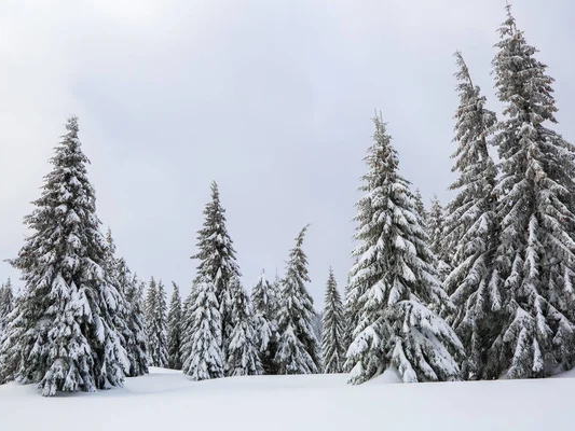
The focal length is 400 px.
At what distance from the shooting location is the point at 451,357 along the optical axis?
54.5ft

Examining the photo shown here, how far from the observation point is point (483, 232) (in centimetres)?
1844

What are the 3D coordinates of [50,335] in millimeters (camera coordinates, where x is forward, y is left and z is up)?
(16672, 10047, -5093)

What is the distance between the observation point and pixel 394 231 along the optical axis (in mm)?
17458

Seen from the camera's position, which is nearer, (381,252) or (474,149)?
(381,252)

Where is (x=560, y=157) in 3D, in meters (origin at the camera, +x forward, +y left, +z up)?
(17.99, -12.14, 2.57)

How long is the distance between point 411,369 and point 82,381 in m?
13.9

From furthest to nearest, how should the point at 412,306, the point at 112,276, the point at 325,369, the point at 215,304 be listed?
1. the point at 325,369
2. the point at 215,304
3. the point at 112,276
4. the point at 412,306

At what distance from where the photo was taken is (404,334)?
54.5ft

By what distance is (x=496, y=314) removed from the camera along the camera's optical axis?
1858 centimetres

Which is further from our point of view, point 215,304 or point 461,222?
point 215,304

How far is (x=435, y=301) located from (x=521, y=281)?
4124mm

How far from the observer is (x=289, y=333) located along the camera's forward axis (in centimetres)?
3338

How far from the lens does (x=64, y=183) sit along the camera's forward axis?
19049 mm

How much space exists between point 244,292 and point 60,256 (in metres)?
15.5

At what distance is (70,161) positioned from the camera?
19.8 m

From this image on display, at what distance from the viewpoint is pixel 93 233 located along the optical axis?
19464mm

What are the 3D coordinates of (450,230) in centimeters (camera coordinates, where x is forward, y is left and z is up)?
(2159, -874, -78)

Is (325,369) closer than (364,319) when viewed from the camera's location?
No

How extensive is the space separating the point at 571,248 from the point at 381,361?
30.0 feet

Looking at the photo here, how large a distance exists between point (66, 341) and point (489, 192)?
2052cm

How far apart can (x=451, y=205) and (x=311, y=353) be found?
2053 centimetres

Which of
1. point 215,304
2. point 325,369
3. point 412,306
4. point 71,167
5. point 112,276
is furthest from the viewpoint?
point 325,369
